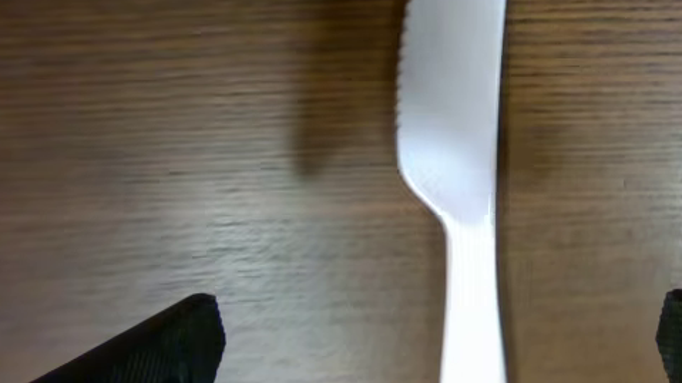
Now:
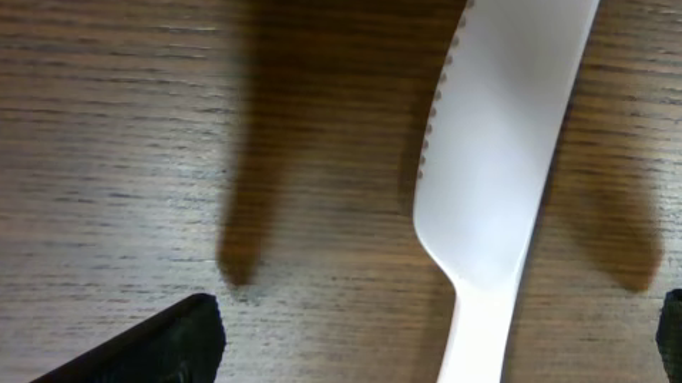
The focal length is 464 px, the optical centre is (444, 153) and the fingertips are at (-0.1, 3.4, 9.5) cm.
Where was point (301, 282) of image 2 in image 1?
[319, 235]
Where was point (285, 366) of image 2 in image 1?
[317, 317]
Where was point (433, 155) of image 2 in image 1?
[405, 107]
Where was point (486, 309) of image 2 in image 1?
[474, 248]
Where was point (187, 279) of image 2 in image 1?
[231, 242]
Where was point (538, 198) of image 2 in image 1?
[497, 139]
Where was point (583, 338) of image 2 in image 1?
[567, 265]
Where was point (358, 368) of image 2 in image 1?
[379, 313]
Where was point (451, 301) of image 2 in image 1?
[445, 242]
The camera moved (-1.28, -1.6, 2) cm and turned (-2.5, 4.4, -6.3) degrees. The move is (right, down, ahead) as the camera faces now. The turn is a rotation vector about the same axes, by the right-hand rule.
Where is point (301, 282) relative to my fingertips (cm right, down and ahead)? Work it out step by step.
Match in image 1: (319, 235)
Lens distortion: small
With the camera's turn undone = (319, 235) rotated by (2.5, -4.4, 6.3) degrees = (273, 200)
Parallax in y = 200 - 282 = -82 px
Pixels from centre = 200 - 153 = 47 px
Depth = (focal length · move down - pixels from centre · move ahead) / parallax = (464 · (-1.6) - 47 · 2) / (-82) = (-742.4 - 94) / (-82) = -836.4 / (-82) = 10.2 cm
Right of the camera = (x - centre x) · depth / focal length = (301 - 444) · 10.2 / 464 = -3.1 cm
Down from the camera = (y - centre y) · depth / focal length = (282 - 153) · 10.2 / 464 = 2.8 cm
From the fingertips = (right, down, depth) - fingertips = (-3.1, 2.8, 10.2) - (-0.1, 3.4, 9.5) = (-3.0, -0.6, 0.7) cm
Would the fingertips close on that exact spot? maybe
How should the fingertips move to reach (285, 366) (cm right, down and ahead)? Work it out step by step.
Match in image 1: (317, 317)
Lens distortion: small
With the camera's turn undone = (317, 317) rotated by (2.5, -4.4, 6.3) degrees = (263, 282)
Parallax in y = 282 - 366 = -84 px
Pixels from centre = 282 - 153 = 129 px
Depth = (focal length · move down - pixels from centre · move ahead) / parallax = (464 · (-1.6) - 129 · 2) / (-84) = (-742.4 - 258) / (-84) = -1000.4 / (-84) = 11.9 cm
Right of the camera = (x - centre x) · depth / focal length = (285 - 444) · 11.9 / 464 = -4.1 cm
Down from the camera = (y - centre y) · depth / focal length = (366 - 153) · 11.9 / 464 = 5.5 cm
From the fingertips = (right, down, depth) - fingertips = (-4.1, 5.5, 11.9) - (-0.1, 3.4, 9.5) = (-4.0, 2.1, 2.4) cm
Would the fingertips close on that exact spot? no
